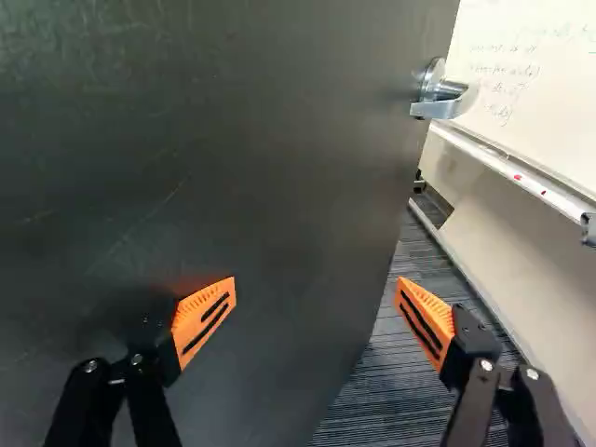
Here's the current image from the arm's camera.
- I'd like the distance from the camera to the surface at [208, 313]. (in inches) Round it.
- approx. 6 in
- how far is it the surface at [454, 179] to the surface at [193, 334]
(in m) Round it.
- approx. 1.86 m
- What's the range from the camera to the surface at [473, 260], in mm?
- approx. 1199 mm
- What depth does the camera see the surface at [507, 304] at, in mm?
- approx. 1005 mm
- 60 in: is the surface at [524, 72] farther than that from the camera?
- no
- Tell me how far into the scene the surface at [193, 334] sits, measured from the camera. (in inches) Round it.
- approx. 5 in
